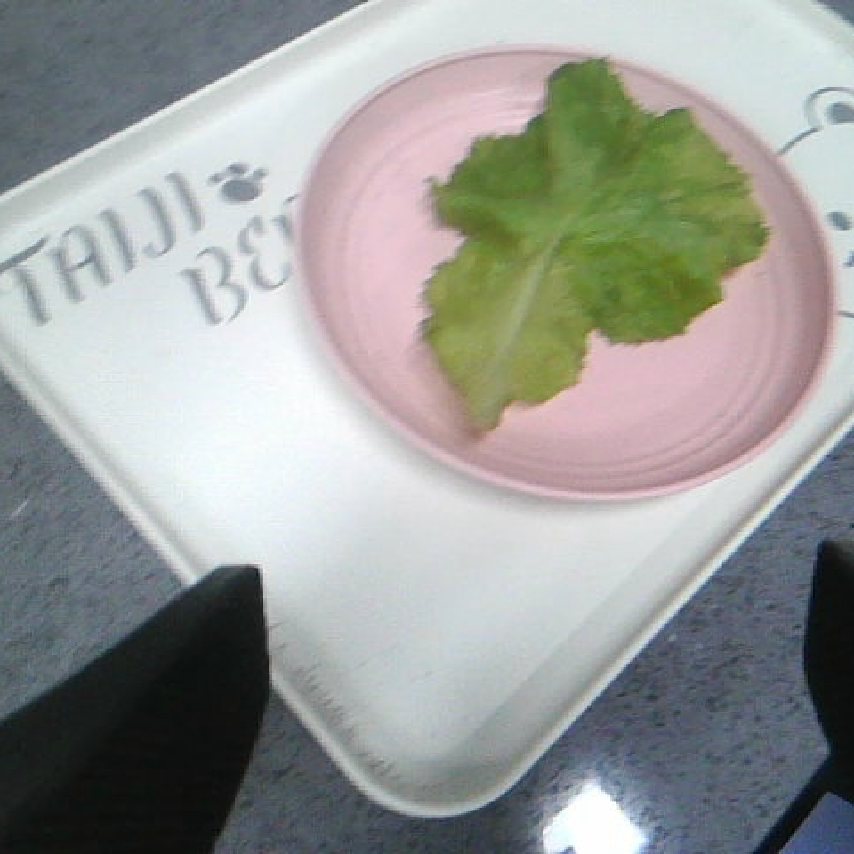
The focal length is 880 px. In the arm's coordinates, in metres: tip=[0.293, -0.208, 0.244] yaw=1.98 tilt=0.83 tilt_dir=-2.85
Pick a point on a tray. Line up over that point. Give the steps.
Tray: at (452, 612)
Spot straight below the gripper: (450, 719)
Gap right in the image ≈ 0.000 m
Gap up in the image ≈ 0.032 m
Image right, in the arm's axes = (cos(yaw), sin(yaw)) = (cos(1.98), sin(1.98)) = (-0.398, 0.917)
Image up, in the arm's axes = (-sin(yaw), cos(yaw)) = (-0.917, -0.398)
Move = gap right × image right + gap up × image up = 0.000 × (-0.398, 0.917) + 0.032 × (-0.917, -0.398) = (-0.029, -0.013) m
New position = tip + move = (0.293, -0.208) + (-0.029, -0.013) = (0.264, -0.221) m
Distance to move = √((-0.029)² + (-0.013)²) = 0.032 m
Lined up before moving (within 0.02 m)? 0.032 ≥ 0.02, so no
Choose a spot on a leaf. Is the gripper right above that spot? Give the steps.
Leaf: at (607, 217)
Spot straight below the gripper: (450, 719)
Gap right in the image ≈ 0.049 m
Gap up in the image ≈ 0.174 m
Image right, in the arm's axes = (cos(yaw), sin(yaw)) = (cos(1.98), sin(1.98)) = (-0.398, 0.917)
Image up, in the arm's axes = (-sin(yaw), cos(yaw)) = (-0.917, -0.398)
Move = gap right × image right + gap up × image up = 0.049 × (-0.398, 0.917) + 0.174 × (-0.917, -0.398) = (-0.179, -0.024) m
New position = tip + move = (0.293, -0.208) + (-0.179, -0.024) = (0.114, -0.232) m
Distance to move = √((-0.179)² + (-0.024)²) = 0.181 m
Lined up (within 0.02 m)? 0.181 ≥ 0.02, so no
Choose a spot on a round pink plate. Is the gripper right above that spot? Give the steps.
Round pink plate: at (669, 413)
Spot straight below the gripper: (450, 719)
Gap right in the image ≈ 0.077 m
Gap up in the image ≈ 0.106 m
Image right, in the arm's axes = (cos(yaw), sin(yaw)) = (cos(1.98), sin(1.98)) = (-0.398, 0.917)
Image up, in the arm's axes = (-sin(yaw), cos(yaw)) = (-0.917, -0.398)
Move = gap right × image right + gap up × image up = 0.077 × (-0.398, 0.917) + 0.106 × (-0.917, -0.398) = (-0.128, 0.028) m
New position = tip + move = (0.293, -0.208) + (-0.128, 0.028) = (0.165, -0.180) m
Distance to move = √((-0.128)² + 0.028²) = 0.131 m
Lined up (within 0.02 m)? 0.131 ≥ 0.02, so no
